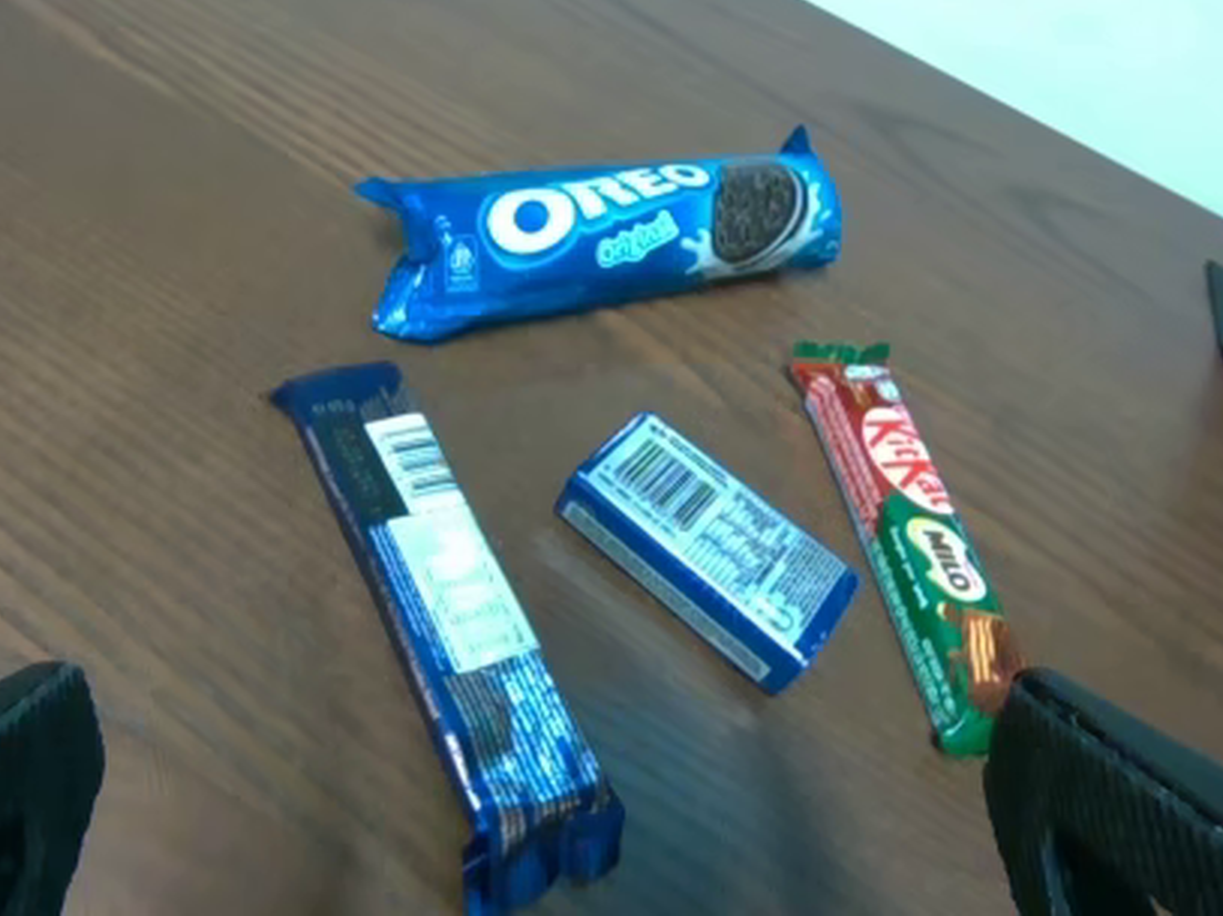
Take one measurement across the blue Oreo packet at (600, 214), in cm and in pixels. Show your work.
Actual size ~ 4.4 cm
Opposite edges: (595, 166), (611, 301)
Size in pixels = sqrt((611 - 595)**2 + (301 - 166)**2) = 136 px
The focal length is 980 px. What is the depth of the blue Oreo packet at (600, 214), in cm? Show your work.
Depth = focal length * actual size / size in pixels = 980 * 4.4 / 136 = 31.7 cm
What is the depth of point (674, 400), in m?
0.320
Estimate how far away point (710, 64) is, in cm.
48.4
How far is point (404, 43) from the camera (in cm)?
41.4
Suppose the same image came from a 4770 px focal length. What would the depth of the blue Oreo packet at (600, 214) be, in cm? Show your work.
Depth = focal length * actual size / size in pixels = 4770 * 4.4 / 136 = 154.3 cm
